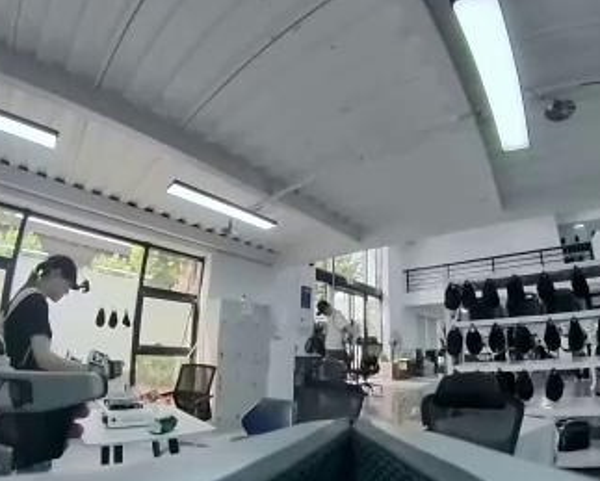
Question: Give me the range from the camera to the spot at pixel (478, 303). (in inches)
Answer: Looks like 85.3 in.

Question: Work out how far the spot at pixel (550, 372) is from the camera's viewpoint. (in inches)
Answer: It's roughly 60.1 in from the lens.

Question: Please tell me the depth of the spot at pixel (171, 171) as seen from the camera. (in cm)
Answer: Its depth is about 294.7 cm.

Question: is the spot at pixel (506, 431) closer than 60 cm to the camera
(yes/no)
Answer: no

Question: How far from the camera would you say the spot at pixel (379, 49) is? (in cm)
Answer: Roughly 151.1 cm from the viewpoint.

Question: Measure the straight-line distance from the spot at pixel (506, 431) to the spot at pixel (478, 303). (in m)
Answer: The distance is about 1.507 m.

